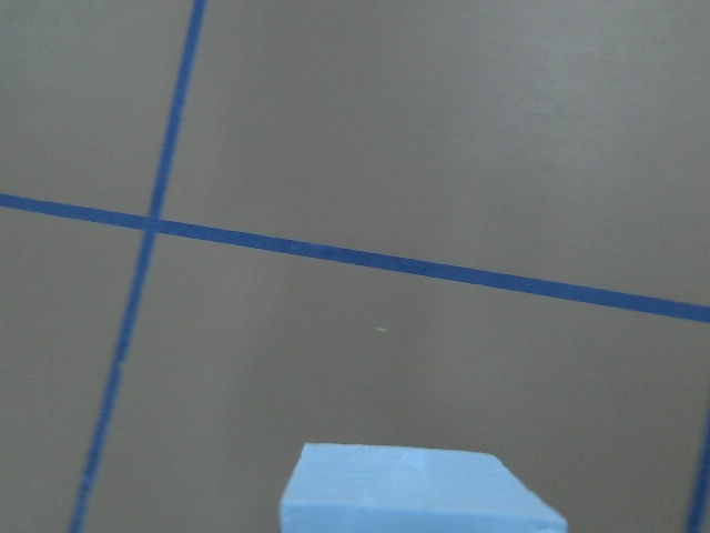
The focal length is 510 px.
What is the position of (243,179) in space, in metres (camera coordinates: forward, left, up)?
(0.359, 0.078, 0.060)

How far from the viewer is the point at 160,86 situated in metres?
0.37

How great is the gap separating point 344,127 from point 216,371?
0.619 feet

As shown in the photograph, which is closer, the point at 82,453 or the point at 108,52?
the point at 82,453

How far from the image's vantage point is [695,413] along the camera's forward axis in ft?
1.02

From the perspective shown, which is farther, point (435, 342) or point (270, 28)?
point (270, 28)

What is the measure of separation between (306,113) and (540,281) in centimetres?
19.4

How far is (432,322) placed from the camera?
1.094ft

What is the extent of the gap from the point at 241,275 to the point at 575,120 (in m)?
0.24

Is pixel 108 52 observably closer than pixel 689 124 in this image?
No

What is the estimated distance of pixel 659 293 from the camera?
0.32 meters

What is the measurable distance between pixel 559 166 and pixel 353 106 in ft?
0.47

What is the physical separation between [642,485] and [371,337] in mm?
189

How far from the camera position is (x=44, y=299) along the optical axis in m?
0.37

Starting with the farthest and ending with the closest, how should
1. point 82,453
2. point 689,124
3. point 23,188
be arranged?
point 23,188
point 82,453
point 689,124

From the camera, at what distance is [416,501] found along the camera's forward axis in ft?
0.38

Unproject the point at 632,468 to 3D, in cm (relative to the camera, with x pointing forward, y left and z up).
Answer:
(31.3, -17.0, -12.5)

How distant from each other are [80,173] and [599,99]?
0.36 meters

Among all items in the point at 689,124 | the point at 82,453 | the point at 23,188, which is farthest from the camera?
the point at 23,188

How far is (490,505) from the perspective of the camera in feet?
0.38

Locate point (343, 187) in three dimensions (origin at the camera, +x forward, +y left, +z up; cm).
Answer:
(34.9, 0.8, 5.3)

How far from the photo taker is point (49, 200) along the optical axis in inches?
14.83

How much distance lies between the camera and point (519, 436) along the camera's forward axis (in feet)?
1.05
